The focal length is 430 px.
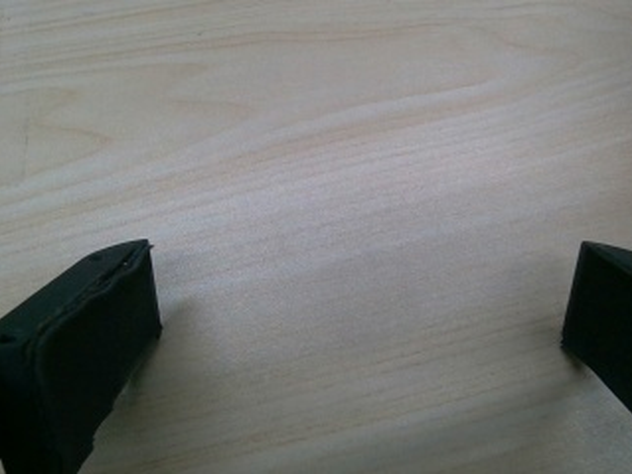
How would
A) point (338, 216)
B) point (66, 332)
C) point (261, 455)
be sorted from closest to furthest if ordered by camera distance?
point (66, 332)
point (261, 455)
point (338, 216)

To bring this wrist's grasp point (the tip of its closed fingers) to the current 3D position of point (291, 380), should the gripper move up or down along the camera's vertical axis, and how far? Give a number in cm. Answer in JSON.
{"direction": "down", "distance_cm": 2.4}

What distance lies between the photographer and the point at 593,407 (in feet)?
0.29

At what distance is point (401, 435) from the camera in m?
0.09

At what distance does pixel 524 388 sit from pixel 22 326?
0.09m

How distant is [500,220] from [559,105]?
4.7 cm

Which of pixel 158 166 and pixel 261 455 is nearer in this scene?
pixel 261 455

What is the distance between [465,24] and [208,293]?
4.77 inches

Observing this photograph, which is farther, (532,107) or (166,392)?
(532,107)

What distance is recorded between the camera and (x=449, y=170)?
11.7 cm

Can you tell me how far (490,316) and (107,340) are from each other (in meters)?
0.08

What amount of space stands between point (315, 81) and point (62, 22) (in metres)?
0.09

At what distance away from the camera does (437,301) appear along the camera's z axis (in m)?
0.10

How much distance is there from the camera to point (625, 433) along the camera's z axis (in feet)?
0.29

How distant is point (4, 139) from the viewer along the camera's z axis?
0.12 metres

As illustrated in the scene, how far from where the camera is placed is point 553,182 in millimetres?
115

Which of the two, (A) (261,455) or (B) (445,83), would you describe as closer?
(A) (261,455)

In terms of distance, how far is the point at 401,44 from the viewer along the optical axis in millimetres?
139

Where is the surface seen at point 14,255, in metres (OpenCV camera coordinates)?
(-0.075, 0.005, 0.107)

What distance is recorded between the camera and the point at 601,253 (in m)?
0.08

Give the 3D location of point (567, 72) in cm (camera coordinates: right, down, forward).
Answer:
(7.9, -5.2, 13.3)

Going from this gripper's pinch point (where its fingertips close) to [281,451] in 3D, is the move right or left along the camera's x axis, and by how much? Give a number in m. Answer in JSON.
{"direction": "left", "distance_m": 0.018}

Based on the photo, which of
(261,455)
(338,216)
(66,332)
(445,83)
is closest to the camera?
(66,332)

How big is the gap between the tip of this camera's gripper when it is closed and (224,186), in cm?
4.2

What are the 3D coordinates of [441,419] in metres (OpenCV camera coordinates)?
(0.026, 0.038, 0.089)

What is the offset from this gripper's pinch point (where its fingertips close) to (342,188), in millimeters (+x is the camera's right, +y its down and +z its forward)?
(-4, -20, 1)
